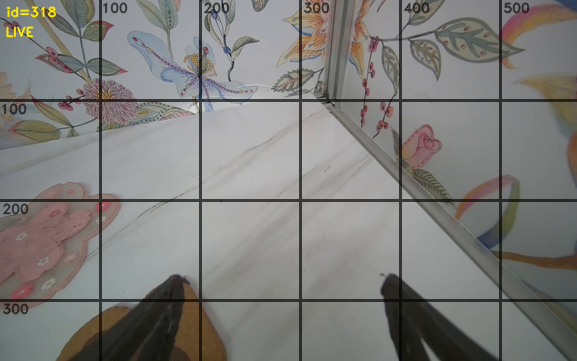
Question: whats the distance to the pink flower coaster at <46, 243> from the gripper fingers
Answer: roughly 273 millimeters

